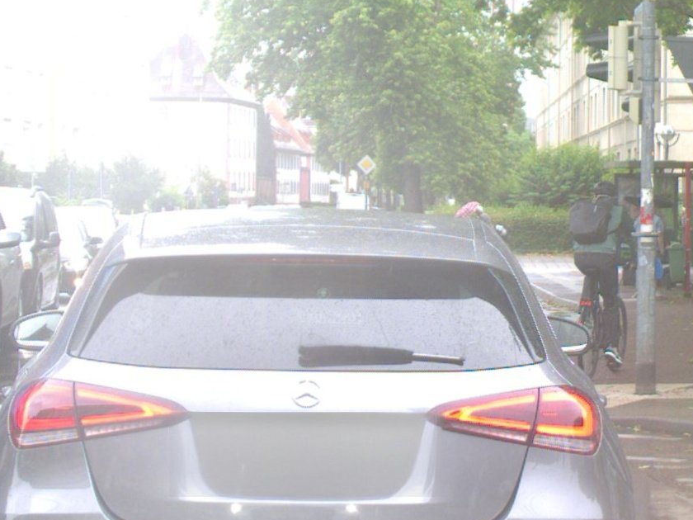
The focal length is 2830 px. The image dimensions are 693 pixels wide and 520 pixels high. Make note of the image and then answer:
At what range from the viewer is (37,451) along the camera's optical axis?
6963 millimetres

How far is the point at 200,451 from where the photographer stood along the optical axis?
6933mm

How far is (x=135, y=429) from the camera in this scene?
7051 millimetres

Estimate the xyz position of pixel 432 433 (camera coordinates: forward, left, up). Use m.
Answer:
(7.00, -0.21, -0.43)

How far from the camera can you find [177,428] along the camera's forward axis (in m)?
6.92

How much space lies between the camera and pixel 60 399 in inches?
277

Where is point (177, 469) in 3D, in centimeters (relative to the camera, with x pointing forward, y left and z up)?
(697, 42, -51)

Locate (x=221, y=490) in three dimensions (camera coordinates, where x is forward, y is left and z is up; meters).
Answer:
(6.82, 0.30, -0.55)

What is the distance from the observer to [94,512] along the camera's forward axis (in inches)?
274

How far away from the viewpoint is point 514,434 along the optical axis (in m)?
6.97

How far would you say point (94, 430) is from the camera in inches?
274

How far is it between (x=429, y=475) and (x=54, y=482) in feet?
3.02

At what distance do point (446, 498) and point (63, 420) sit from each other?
978 mm

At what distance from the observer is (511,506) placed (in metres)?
6.94

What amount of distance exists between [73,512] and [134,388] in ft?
1.10

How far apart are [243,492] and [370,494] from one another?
1.13ft
